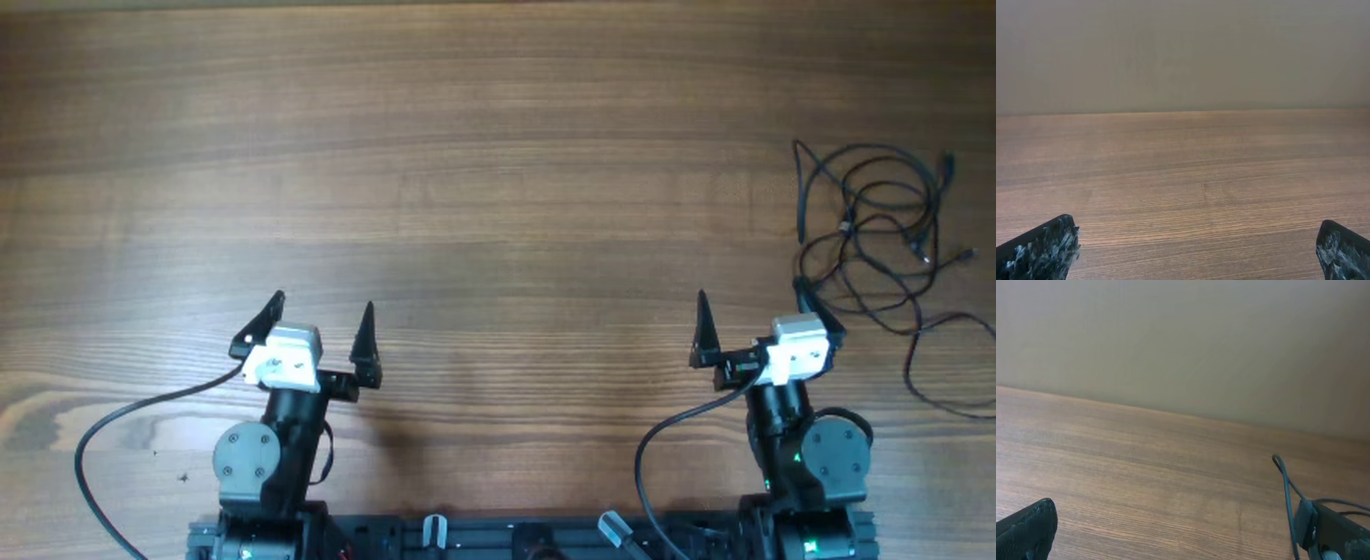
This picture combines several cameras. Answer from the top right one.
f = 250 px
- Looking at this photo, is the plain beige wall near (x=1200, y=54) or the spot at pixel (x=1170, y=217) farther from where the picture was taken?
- It would be the plain beige wall near (x=1200, y=54).
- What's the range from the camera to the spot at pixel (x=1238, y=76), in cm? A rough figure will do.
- Its depth is about 62cm.
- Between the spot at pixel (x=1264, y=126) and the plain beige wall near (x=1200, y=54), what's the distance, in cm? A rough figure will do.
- Roughly 22cm in a straight line.
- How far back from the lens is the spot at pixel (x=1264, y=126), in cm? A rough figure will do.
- 56cm.
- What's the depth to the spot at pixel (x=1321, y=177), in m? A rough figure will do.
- Its depth is about 0.40m.
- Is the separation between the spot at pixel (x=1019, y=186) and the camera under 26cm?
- no
